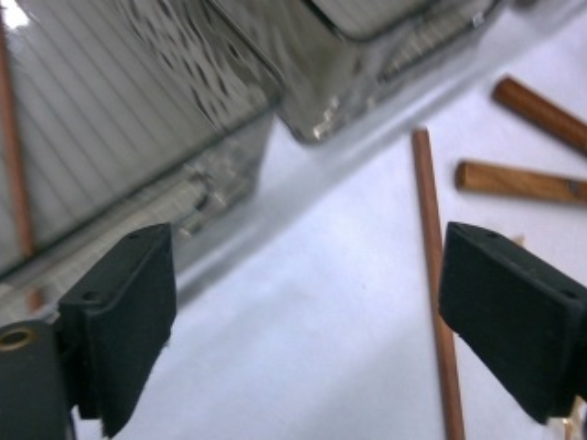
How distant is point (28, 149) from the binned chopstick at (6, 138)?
0.5 inches

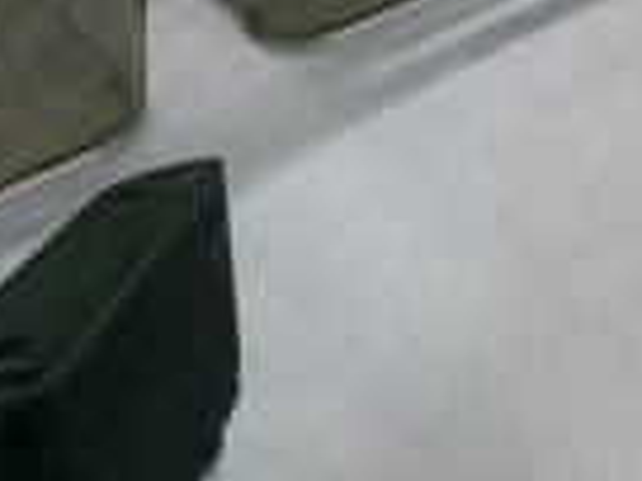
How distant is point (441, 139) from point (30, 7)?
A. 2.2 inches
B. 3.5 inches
B

